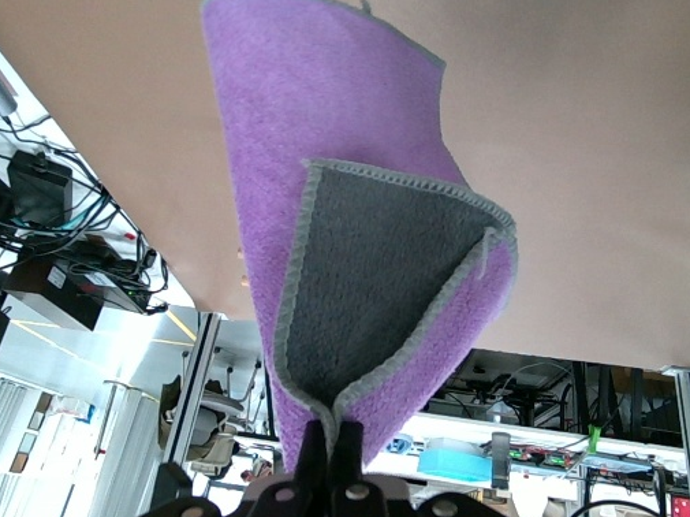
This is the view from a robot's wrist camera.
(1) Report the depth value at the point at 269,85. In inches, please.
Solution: ~8.3 inches
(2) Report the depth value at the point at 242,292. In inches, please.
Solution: ~46.5 inches
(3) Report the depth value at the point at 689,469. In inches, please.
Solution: ~46.9 inches
